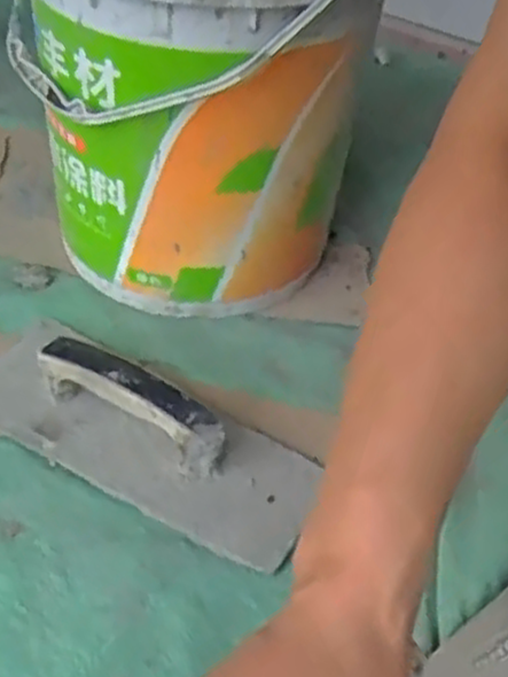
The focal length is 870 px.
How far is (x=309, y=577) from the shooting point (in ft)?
1.241

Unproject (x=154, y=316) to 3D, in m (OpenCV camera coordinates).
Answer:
(-0.095, -0.022, 0.823)

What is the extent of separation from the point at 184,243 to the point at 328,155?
151 millimetres

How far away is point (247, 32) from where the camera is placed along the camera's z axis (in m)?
0.619

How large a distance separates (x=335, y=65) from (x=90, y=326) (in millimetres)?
319

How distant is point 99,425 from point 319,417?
7.12 inches

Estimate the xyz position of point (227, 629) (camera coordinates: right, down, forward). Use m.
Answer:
(-0.018, 0.194, 0.592)

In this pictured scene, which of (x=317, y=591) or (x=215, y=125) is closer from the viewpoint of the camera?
(x=317, y=591)

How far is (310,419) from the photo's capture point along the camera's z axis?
2.379ft

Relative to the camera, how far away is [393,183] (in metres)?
1.009

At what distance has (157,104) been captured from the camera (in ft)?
2.097

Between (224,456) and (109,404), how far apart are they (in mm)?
102

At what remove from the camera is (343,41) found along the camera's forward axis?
0.675 meters

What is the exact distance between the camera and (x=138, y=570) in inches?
24.08

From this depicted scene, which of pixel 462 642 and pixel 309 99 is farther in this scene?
pixel 309 99

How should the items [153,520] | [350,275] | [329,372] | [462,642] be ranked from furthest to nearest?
[350,275], [329,372], [153,520], [462,642]

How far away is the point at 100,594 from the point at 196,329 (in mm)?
284

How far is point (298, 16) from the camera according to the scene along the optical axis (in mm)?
607

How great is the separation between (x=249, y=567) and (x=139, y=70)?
1.222 ft

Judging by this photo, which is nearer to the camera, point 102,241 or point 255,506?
point 255,506

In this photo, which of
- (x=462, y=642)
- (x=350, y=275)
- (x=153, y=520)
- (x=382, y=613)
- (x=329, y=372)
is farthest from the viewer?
(x=350, y=275)

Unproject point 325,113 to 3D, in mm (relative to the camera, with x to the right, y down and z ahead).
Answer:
(59, -187, 714)

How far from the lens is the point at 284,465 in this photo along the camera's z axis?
2.248 ft
